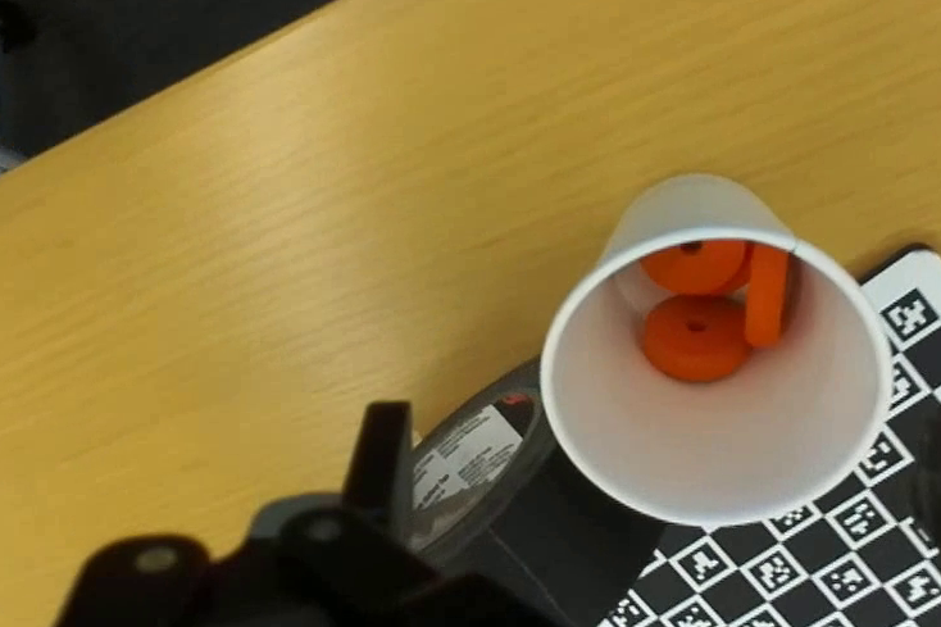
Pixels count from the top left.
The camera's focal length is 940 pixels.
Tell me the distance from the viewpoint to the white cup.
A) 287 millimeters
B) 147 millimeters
A

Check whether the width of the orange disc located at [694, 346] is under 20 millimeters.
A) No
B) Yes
A

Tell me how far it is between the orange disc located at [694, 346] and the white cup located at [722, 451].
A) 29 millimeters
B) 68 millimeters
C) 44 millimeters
C

